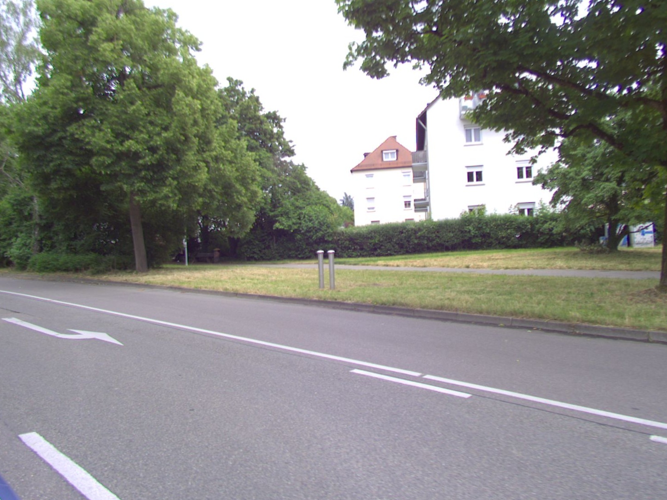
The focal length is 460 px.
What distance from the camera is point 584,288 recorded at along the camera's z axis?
33.1 feet

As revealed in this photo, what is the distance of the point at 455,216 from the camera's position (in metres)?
31.7

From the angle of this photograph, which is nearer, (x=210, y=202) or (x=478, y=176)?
(x=210, y=202)

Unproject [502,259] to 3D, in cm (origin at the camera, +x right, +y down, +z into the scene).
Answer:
(880, 48, 2356)

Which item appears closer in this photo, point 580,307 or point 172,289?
point 580,307

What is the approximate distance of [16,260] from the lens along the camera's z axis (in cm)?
2598

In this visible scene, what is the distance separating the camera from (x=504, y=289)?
11.0 meters

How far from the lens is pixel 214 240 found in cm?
4450

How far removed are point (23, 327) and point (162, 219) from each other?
498 inches

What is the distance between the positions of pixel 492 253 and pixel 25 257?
26137 mm

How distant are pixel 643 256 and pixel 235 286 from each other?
1780 cm

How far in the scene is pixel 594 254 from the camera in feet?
70.8

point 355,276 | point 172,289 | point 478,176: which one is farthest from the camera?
point 478,176

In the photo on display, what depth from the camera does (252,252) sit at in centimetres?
3267

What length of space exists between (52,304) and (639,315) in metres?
14.2

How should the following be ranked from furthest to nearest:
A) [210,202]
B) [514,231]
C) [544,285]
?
[514,231]
[210,202]
[544,285]

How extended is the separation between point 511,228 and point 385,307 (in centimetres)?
2084

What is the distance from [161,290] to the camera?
53.2ft

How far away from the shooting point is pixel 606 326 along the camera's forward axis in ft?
23.2

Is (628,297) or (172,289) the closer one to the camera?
(628,297)

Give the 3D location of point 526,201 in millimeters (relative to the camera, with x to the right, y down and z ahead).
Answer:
(13189, -3227, 30868)

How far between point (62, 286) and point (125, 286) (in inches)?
167

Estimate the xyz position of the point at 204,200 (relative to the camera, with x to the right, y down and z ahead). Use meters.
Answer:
(-5.64, -2.13, 20.04)
